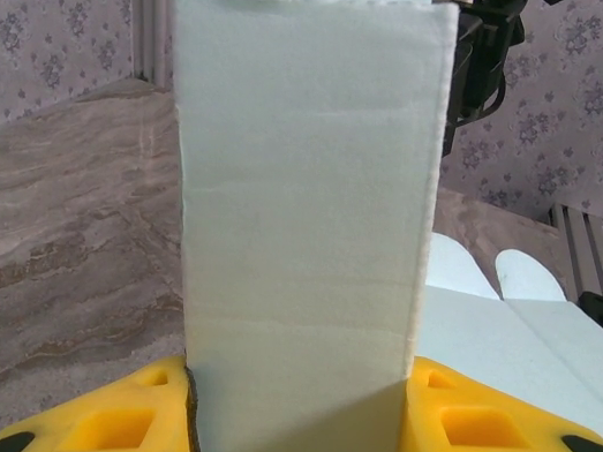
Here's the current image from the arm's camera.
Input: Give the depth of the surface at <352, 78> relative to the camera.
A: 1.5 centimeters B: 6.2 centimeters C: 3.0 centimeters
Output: B
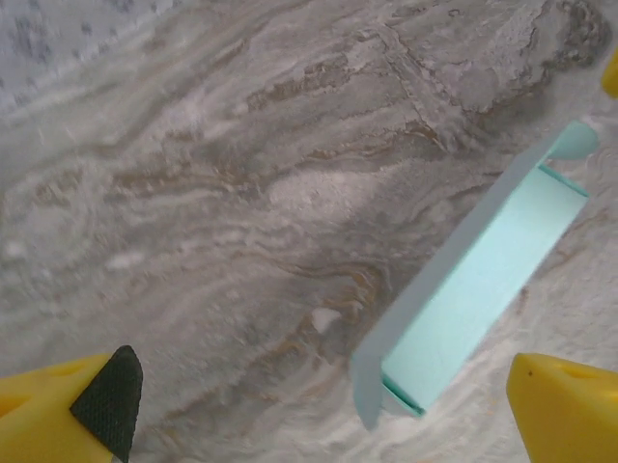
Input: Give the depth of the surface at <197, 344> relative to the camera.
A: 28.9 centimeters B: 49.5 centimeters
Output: A
